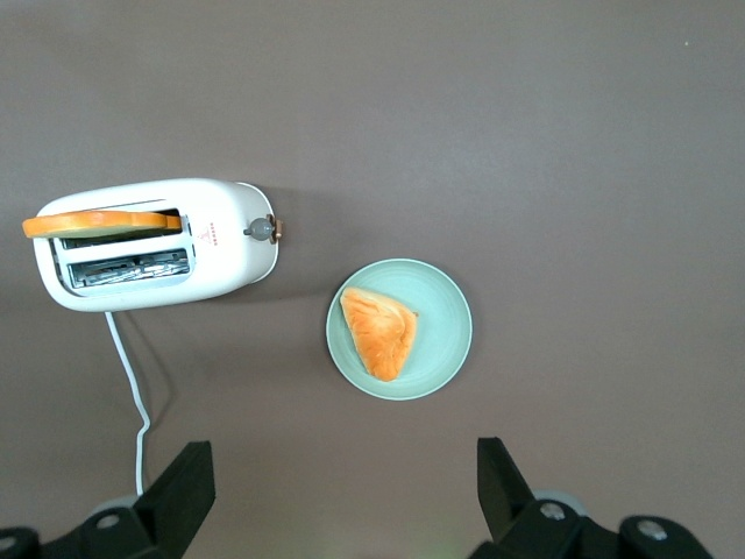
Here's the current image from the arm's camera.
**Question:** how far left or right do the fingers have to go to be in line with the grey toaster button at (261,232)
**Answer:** Maybe 117 millimeters to the left.

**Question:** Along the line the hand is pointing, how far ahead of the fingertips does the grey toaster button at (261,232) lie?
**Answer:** Approximately 338 millimeters.

